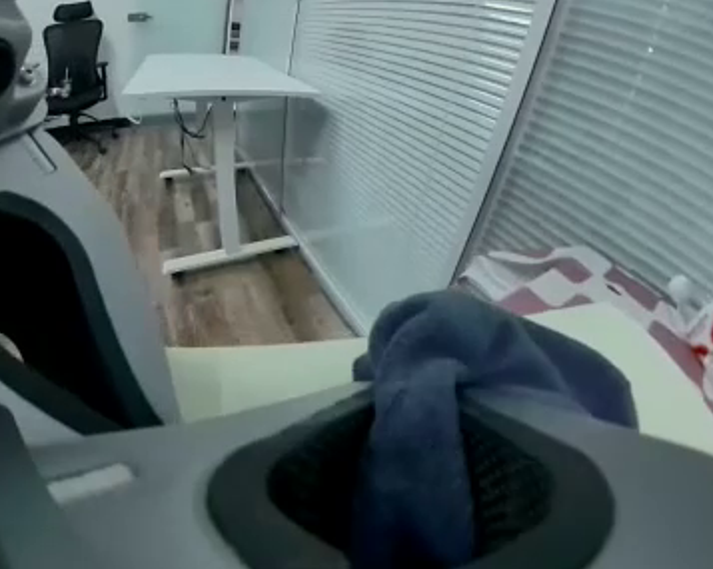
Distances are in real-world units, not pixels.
What's the distance between the spot at (x=300, y=266) and the spot at (x=378, y=10)? Reply in plain English.

The vector from the spot at (x=300, y=266) to the spot at (x=378, y=10) has a length of 105.4 centimeters.

Next, the distance between the spot at (x=624, y=310) and the spot at (x=468, y=50). Reply in plain English.

As the crow flies, the spot at (x=624, y=310) to the spot at (x=468, y=50) is 53.8 centimeters.

Locate any cloth with one point.

(x=456, y=368)

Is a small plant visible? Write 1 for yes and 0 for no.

0

